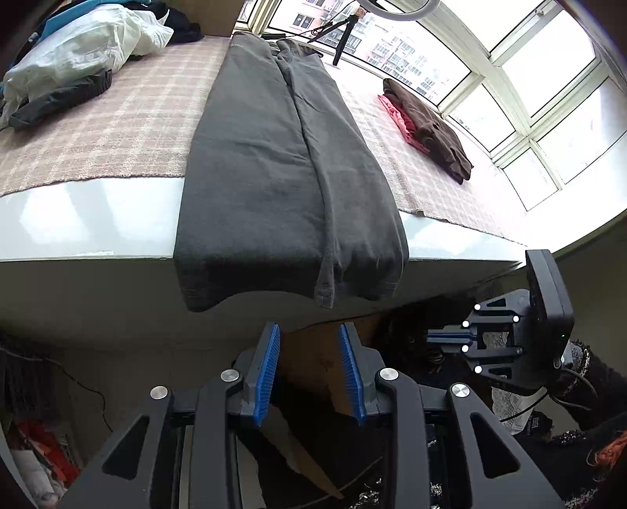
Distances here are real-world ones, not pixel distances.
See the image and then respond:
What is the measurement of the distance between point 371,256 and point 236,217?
0.130 metres

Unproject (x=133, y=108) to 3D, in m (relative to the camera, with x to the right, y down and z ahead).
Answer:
(-0.213, -0.192, 0.186)

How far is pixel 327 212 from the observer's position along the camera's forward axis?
215 mm

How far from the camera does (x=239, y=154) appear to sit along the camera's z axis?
0.208 meters

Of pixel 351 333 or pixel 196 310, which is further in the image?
pixel 196 310

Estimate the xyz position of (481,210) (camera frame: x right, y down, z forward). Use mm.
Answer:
(448, -146, 503)

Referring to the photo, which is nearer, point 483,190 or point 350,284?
point 350,284

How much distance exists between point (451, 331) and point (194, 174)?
0.287 meters

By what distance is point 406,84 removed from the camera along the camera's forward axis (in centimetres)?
74.4

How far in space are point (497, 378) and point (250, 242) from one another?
0.244 m

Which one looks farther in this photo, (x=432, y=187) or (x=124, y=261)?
(x=432, y=187)

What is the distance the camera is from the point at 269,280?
0.195m

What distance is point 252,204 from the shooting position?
19.4 cm

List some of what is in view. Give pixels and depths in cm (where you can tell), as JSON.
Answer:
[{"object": "grey trousers", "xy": [274, 165], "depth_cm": 22.0}, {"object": "bed", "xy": [78, 219]}]

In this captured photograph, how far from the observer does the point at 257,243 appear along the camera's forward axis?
184 millimetres

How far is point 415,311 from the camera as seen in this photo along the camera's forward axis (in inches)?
30.03

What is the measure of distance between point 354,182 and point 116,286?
10.62 inches

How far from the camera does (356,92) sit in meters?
0.460
